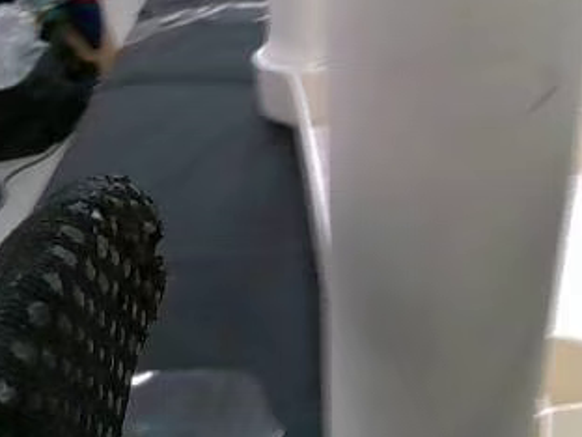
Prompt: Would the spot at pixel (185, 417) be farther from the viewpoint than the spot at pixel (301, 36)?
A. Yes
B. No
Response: B

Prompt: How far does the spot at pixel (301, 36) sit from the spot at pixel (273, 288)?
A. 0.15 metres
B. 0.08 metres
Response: A

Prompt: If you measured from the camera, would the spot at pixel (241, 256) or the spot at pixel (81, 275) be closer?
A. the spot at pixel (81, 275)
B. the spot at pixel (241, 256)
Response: A

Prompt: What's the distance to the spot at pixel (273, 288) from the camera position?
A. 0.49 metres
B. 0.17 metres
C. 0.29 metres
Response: C

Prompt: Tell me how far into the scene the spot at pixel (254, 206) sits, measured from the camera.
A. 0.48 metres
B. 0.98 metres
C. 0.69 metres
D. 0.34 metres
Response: D

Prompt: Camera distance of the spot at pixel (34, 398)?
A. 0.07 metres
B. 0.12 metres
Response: A

